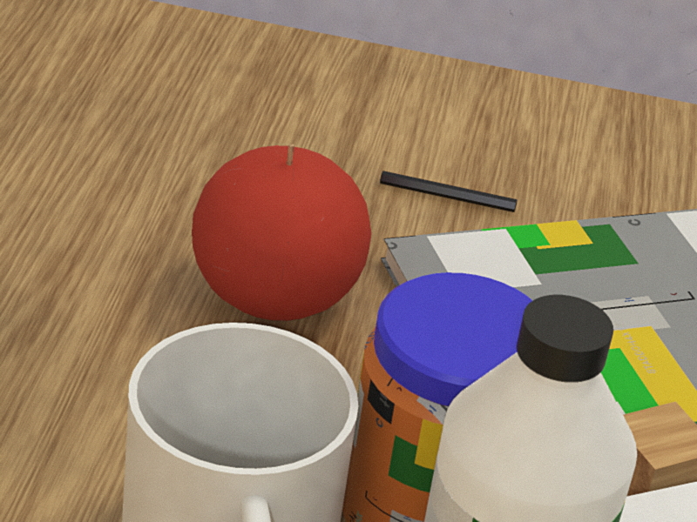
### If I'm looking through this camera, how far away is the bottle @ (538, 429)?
Around 562mm

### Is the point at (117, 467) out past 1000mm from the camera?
Nope

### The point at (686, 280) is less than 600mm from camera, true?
Nope

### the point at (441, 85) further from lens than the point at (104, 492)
Yep

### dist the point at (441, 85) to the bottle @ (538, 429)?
Around 475mm

